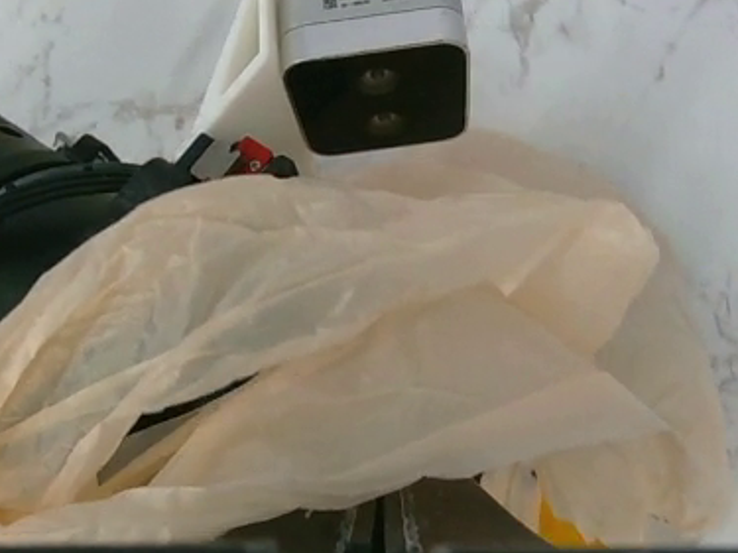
Can you tell how far point (319, 107) is from the camera?

Around 17.7cm.

Need depth of point (237, 290) from the camera.

Around 11.1cm.

What's the depth of point (107, 347) in this frame?

Around 10.9cm.

Is distance camera to point (723, 117) smaller than 85cm? (yes/no)

Yes.

